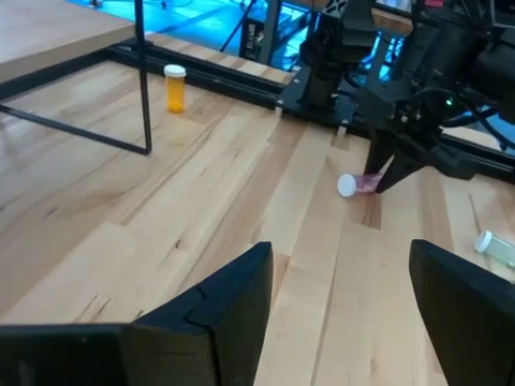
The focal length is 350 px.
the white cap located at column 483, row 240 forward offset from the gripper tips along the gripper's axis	26.4 cm
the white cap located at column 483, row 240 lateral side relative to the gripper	right
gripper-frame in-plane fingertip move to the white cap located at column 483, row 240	right: 19.1 cm, down: 13.0 cm
